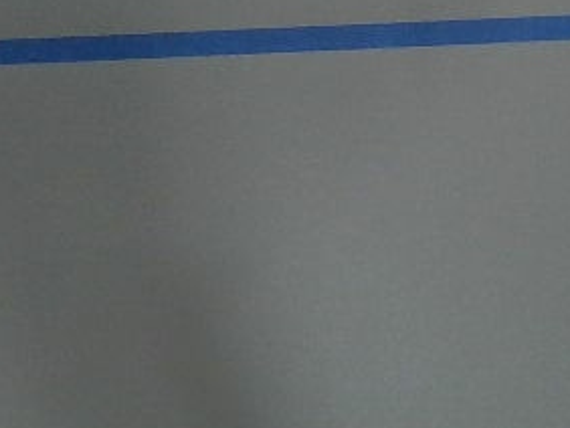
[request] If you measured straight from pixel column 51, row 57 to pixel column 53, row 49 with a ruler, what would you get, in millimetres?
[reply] 3
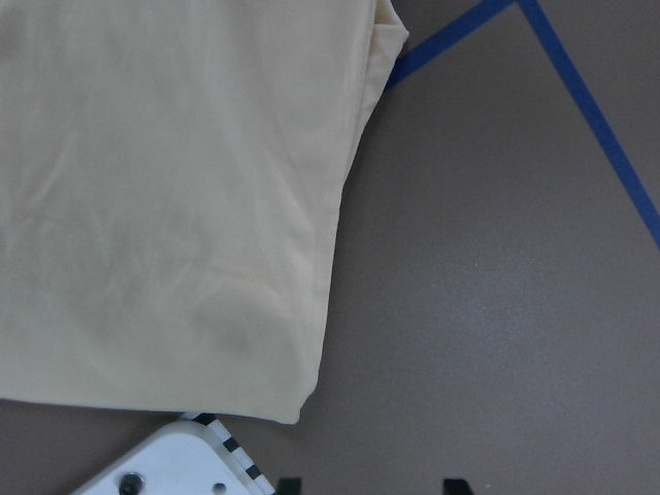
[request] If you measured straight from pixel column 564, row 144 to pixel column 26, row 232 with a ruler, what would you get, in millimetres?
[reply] 281
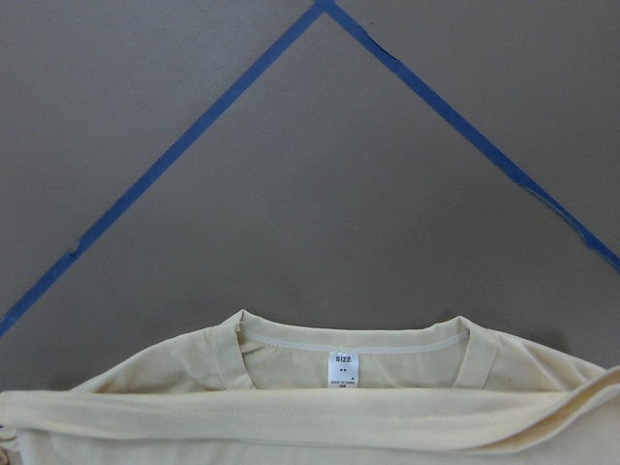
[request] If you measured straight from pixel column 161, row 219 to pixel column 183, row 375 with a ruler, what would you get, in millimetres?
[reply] 112
